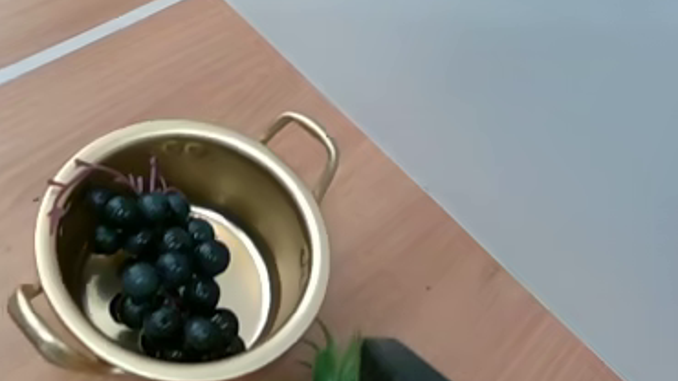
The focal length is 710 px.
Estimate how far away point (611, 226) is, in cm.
42.9
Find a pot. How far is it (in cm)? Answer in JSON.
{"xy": [261, 207], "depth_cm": 45.8}
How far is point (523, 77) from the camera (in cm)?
42.6
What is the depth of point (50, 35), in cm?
56.2
